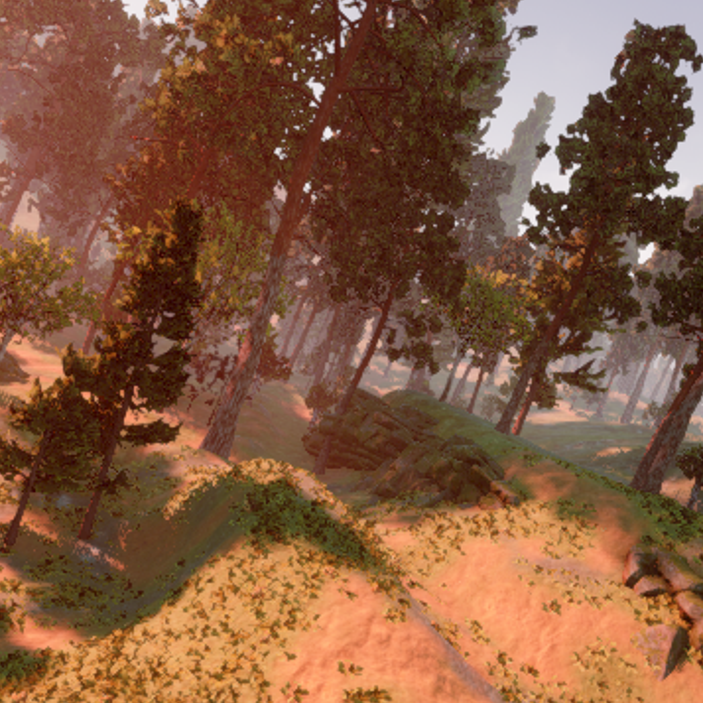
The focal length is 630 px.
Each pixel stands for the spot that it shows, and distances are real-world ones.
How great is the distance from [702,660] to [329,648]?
14.1m

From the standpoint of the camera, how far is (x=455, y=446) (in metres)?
38.1

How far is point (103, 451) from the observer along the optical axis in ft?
98.4

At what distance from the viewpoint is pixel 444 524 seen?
101 ft

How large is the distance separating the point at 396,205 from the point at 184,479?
80.0ft

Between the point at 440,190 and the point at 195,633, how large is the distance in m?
35.0

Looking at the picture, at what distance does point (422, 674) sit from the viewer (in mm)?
19833

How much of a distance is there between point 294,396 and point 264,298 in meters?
34.8

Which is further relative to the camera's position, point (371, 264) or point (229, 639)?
point (371, 264)

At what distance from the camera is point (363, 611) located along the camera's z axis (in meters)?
21.5

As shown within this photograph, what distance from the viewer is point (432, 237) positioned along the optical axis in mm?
45445

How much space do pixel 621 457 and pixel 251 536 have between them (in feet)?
144

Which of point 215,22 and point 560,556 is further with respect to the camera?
point 215,22

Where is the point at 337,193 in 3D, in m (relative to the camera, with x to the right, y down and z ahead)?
(-1.10, -12.87, 51.58)

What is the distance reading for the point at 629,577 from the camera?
2587 centimetres

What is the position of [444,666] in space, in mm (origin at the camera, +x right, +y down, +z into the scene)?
(3047, 10346, 20605)

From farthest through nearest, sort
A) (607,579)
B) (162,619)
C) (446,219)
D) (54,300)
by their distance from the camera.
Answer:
(446,219) > (54,300) > (607,579) > (162,619)

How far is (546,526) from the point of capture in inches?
1148

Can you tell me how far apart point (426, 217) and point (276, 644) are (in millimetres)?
31270

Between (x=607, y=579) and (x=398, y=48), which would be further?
(x=398, y=48)

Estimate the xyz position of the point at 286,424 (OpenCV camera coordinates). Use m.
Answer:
(-6.42, 7.24, 62.61)

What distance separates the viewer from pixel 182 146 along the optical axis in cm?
4527

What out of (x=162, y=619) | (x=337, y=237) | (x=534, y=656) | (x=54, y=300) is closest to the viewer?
(x=162, y=619)
